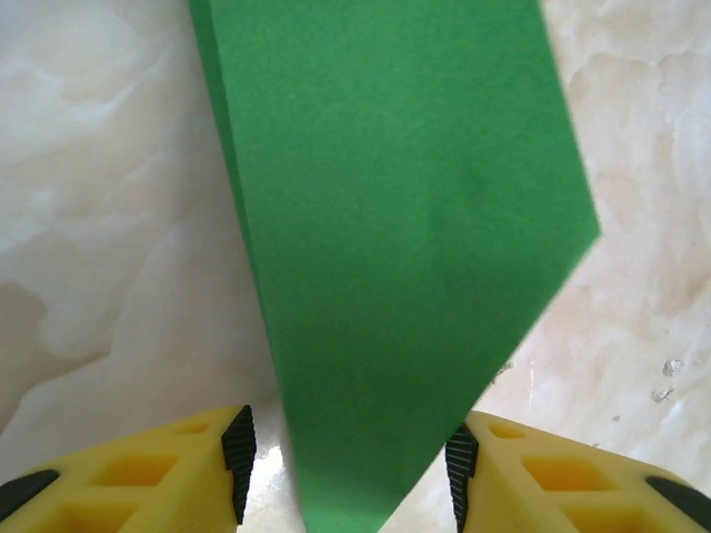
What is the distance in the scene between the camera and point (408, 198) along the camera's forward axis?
8.2 cm

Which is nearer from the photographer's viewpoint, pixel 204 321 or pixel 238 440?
pixel 238 440

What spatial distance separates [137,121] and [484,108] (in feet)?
0.239

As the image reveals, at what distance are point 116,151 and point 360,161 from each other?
0.054 m

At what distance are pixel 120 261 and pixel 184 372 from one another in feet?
0.096

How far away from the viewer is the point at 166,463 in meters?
0.071

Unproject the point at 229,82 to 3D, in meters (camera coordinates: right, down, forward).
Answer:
(-0.022, -0.035, 0.080)

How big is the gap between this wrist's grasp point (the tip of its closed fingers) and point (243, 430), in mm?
23

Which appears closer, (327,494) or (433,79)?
(433,79)

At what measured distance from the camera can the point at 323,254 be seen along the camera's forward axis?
3.32 inches

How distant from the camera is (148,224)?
0.319 feet

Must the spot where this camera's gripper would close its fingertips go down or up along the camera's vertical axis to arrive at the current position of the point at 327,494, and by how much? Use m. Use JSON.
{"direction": "down", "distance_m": 0.020}

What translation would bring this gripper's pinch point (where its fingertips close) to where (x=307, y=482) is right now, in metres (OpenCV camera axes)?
(-0.011, 0.017, 0.010)

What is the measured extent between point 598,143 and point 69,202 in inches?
5.92

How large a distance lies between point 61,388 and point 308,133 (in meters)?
0.076

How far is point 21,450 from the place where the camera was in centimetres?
9.2

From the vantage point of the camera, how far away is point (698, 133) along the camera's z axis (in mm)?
156

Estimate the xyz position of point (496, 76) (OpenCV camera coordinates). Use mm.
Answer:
(28, -37, 82)

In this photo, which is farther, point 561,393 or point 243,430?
point 561,393

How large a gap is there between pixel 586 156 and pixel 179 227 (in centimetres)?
12.4

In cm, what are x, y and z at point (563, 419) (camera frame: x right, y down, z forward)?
(7.2, 5.0, 14.5)

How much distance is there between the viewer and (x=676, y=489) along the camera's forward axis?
6.1cm

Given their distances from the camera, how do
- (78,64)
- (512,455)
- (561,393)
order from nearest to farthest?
(512,455)
(78,64)
(561,393)

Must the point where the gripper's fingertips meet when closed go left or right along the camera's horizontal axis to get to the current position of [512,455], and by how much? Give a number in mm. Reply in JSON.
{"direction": "right", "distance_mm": 26}

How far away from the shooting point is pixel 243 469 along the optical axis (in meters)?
0.087

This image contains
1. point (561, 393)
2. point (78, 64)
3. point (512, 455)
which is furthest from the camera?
point (561, 393)

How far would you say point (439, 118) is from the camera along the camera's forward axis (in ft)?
0.269
